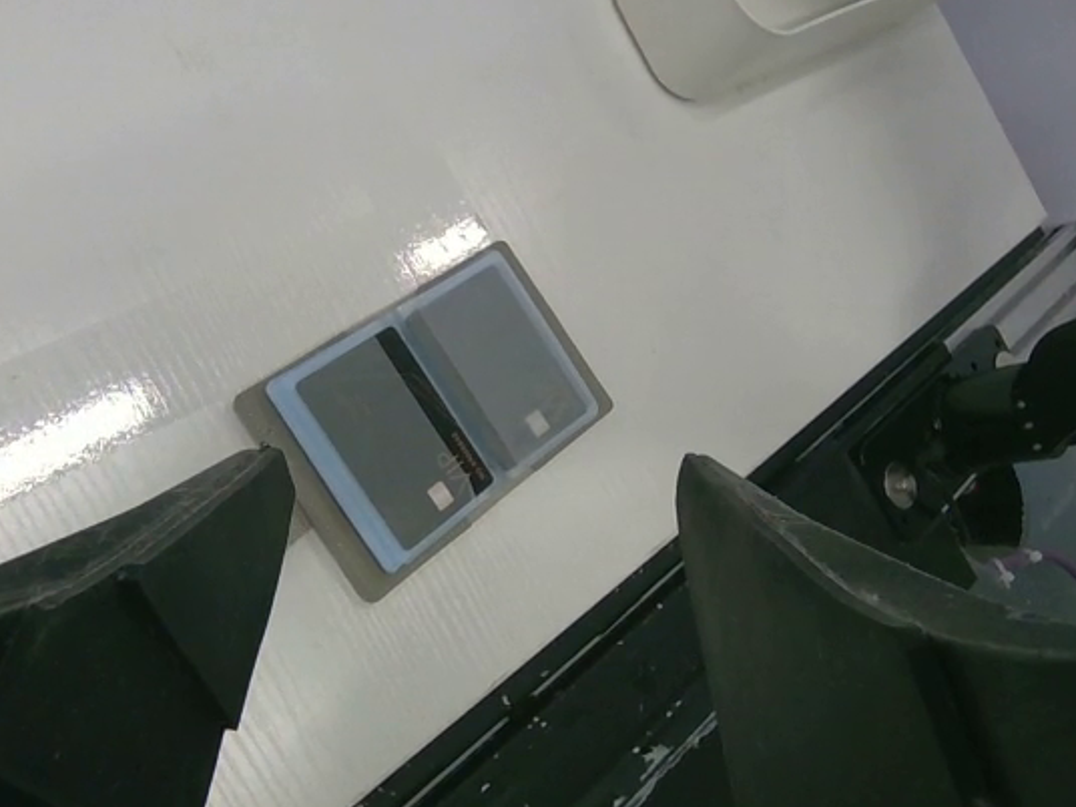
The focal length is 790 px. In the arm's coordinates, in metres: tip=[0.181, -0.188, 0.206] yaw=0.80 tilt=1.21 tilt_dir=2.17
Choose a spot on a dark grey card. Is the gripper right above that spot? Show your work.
Dark grey card: pixel (382, 440)
Spot straight below the gripper: (275, 528)
Error right in the image ≈ 0.040 m
Error up in the image ≈ 0.039 m
Image right, in the arm's axes = (cos(yaw), sin(yaw)) = (cos(0.80), sin(0.80)) = (0.697, 0.717)
Image up, in the arm's axes = (-sin(yaw), cos(yaw)) = (-0.717, 0.697)
Move = error right × image right + error up × image up = 0.040 × (0.697, 0.717) + 0.039 × (-0.717, 0.697) = (0.000, 0.056) m
New position = tip + move = (0.181, -0.188) + (0.000, 0.056) = (0.181, -0.132) m
Length of the move = √(0.000² + 0.056²) = 0.056 m
Lined up (within 0.02 m)? 0.056 ≥ 0.02, so no
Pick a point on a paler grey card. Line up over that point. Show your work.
Paler grey card: pixel (498, 354)
Spot straight below the gripper: (275, 528)
Error right in the image ≈ 0.095 m
Error up in the image ≈ 0.085 m
Image right, in the arm's axes = (cos(yaw), sin(yaw)) = (cos(0.80), sin(0.80)) = (0.697, 0.717)
Image up, in the arm's axes = (-sin(yaw), cos(yaw)) = (-0.717, 0.697)
Move = error right × image right + error up × image up = 0.095 × (0.697, 0.717) + 0.085 × (-0.717, 0.697) = (0.005, 0.127) m
New position = tip + move = (0.181, -0.188) + (0.005, 0.127) = (0.186, -0.061) m
Length of the move = √(0.005² + 0.127²) = 0.127 m
Lined up to begin with (within 0.02 m)? 0.127 ≥ 0.02, so no
